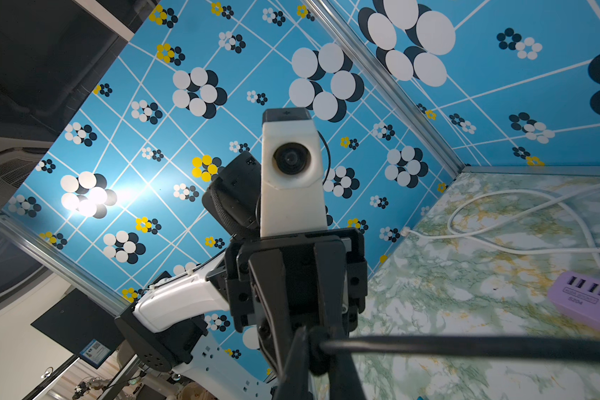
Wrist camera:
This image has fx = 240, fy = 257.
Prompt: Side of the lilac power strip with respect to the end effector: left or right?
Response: right

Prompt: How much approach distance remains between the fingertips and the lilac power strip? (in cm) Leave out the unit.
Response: 15.8

